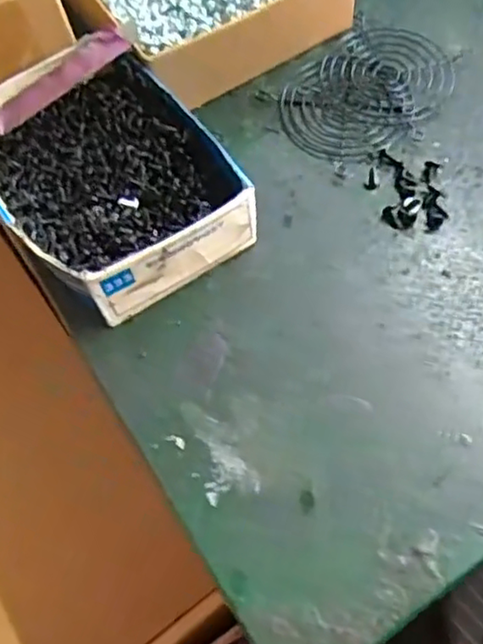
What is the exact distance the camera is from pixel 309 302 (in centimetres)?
37.7

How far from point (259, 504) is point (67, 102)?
266 mm

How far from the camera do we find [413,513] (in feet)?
1.053

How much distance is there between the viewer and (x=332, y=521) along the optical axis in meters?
0.323

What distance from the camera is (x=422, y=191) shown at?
15.65 inches

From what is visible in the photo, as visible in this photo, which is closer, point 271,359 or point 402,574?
point 402,574

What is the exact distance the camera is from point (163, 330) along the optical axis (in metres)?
0.375

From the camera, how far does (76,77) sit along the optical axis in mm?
382

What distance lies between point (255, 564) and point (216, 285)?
15.5cm

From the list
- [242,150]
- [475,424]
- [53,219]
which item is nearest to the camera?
[475,424]

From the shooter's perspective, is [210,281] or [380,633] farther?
[210,281]

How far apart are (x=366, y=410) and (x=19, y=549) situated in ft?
1.163

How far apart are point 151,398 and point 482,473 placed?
0.574ft

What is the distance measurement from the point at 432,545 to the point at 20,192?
29.5 cm

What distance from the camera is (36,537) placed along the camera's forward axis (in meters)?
0.560

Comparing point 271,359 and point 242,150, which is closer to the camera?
point 271,359

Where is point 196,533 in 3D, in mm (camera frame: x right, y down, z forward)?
(-22, 104, 328)

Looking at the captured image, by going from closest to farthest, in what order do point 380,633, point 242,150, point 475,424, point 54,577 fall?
point 380,633 → point 475,424 → point 242,150 → point 54,577

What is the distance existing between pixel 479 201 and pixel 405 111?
0.081 meters

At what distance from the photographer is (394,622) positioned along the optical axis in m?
0.303

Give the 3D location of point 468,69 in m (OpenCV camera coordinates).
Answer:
(0.154, -0.171, 0.437)

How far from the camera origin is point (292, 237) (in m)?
0.394

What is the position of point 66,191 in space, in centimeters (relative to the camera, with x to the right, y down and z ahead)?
(-10.3, -7.7, 38.6)
